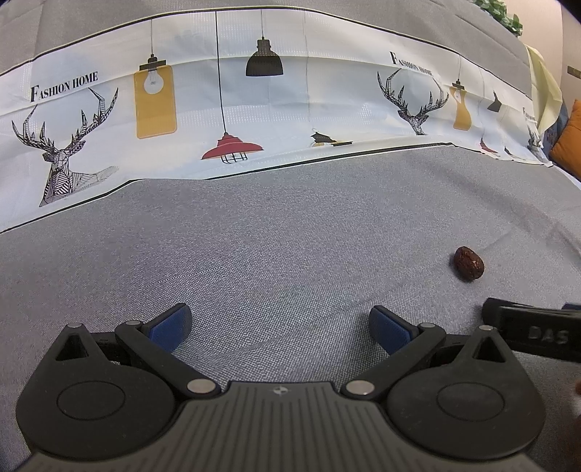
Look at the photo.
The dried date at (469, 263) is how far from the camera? 17.4 cm
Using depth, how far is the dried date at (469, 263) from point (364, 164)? 19.4 cm
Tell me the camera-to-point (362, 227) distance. 21.9 cm
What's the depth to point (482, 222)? 23.7 cm
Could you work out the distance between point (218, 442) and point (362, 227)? 20.2 cm
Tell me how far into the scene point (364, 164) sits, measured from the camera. 32.3 cm
